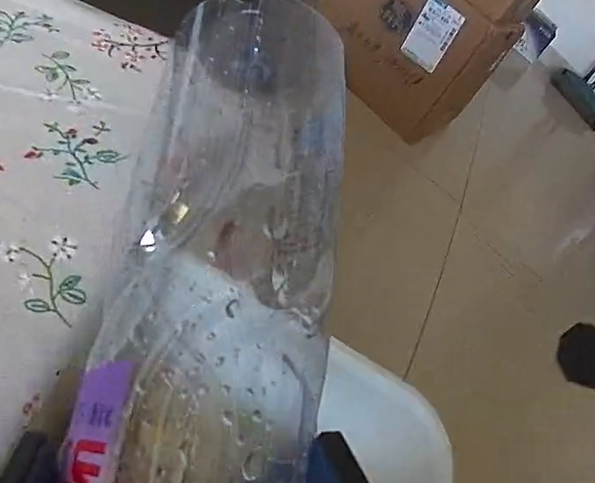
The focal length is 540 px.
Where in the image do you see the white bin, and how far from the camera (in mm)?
(415, 422), 287 mm

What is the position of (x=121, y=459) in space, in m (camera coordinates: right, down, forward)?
(-0.032, 0.041, 0.090)

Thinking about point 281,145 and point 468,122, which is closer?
point 281,145

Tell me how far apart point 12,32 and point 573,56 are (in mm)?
2592

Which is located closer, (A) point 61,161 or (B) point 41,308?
(B) point 41,308

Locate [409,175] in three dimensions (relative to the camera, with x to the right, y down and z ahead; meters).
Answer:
(0.207, -0.122, 0.972)

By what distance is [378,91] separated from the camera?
3.385 ft

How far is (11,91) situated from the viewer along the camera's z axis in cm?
21.8

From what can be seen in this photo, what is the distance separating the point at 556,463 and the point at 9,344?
0.830 meters

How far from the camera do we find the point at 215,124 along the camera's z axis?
0.450 feet

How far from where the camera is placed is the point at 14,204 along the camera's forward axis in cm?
18.1

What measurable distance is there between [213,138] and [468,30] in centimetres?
89.8

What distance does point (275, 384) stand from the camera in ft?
0.357

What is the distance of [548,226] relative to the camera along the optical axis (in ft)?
3.909

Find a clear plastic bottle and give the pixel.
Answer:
[230,282]

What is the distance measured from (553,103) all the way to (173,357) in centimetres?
224.8

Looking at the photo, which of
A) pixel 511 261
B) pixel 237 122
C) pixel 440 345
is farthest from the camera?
pixel 511 261

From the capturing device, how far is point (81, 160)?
21.0 cm

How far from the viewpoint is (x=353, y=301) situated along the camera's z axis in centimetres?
69.9
